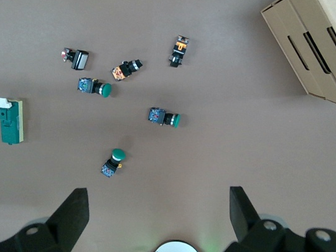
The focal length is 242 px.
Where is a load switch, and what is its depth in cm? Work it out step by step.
Location: (10, 121)
Endpoints: (9, 100), (9, 144)
Apparent size = 144 - 100 = 44 px
Actual size: about 12.4 cm
Distance from the camera = focal length * actual size / apparent size = 242 * 12.4 / 44 = 68.2 cm
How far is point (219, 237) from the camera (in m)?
0.71
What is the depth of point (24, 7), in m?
0.62
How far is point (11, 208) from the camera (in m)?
0.74
